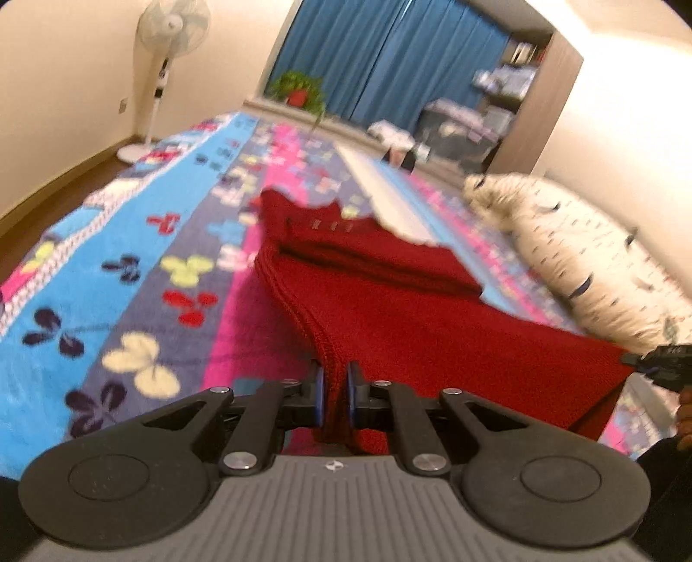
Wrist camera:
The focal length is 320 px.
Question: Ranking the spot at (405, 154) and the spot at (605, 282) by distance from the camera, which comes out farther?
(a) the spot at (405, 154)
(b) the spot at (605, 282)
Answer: (a) the spot at (405, 154)

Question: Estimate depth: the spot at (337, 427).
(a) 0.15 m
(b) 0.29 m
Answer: (a) 0.15 m

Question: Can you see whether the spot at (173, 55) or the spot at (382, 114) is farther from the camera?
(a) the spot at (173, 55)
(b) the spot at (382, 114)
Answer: (b) the spot at (382, 114)

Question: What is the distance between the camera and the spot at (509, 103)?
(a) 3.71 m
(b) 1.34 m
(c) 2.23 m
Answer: (c) 2.23 m

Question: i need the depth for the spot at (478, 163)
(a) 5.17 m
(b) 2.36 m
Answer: (b) 2.36 m

